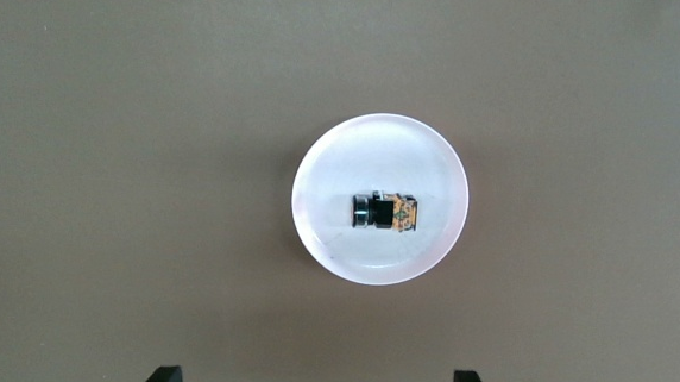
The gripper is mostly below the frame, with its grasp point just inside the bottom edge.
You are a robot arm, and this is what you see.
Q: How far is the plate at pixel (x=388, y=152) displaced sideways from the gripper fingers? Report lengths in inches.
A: 2.0 right
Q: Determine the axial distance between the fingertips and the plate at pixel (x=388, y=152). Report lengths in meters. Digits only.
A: 0.332
